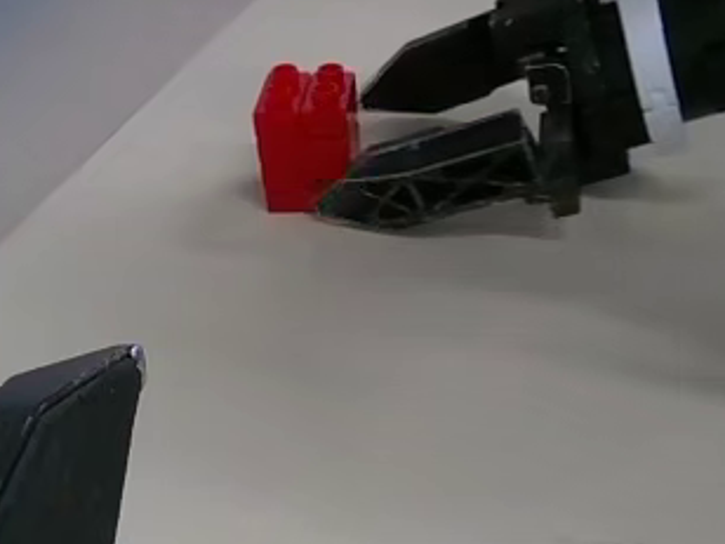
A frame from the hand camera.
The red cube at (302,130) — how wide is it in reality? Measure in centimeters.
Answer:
3.4 cm
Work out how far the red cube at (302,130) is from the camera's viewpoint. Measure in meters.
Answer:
0.302 m
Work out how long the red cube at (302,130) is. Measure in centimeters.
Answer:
5.0 cm
